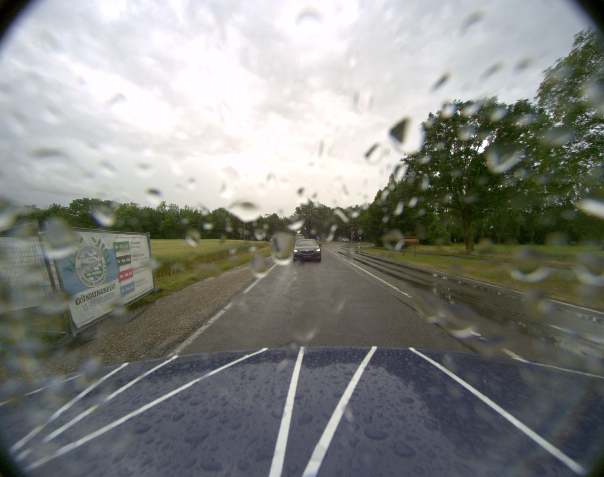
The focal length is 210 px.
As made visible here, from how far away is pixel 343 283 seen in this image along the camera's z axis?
25.4ft

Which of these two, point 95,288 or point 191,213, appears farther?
point 191,213

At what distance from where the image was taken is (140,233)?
75461 mm

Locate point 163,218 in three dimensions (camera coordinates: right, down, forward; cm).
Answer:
(-5255, -826, 7977)

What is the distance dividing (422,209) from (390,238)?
875cm

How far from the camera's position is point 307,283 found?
307 inches

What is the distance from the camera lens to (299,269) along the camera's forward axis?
11.1m

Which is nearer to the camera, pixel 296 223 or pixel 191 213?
pixel 296 223

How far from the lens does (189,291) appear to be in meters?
7.56

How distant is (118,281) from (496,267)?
17547mm

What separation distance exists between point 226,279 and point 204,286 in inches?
50.1

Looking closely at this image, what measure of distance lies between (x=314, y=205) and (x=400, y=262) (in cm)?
4500

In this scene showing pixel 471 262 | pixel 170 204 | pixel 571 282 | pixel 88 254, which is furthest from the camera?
pixel 170 204

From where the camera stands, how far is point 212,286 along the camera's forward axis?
8.24 metres

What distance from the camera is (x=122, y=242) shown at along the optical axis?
531 cm

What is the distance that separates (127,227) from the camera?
2874 inches

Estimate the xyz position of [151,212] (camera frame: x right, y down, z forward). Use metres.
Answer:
(-54.37, -10.06, 76.14)

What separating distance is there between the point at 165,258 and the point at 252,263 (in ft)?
17.4

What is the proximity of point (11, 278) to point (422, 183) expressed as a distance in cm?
2665

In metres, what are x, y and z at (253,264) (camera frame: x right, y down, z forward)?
(-3.38, 1.62, 14.58)

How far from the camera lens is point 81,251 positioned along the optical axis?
13.1ft

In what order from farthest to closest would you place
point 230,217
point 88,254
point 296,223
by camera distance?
point 230,217
point 296,223
point 88,254

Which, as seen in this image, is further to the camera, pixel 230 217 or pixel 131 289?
pixel 230 217
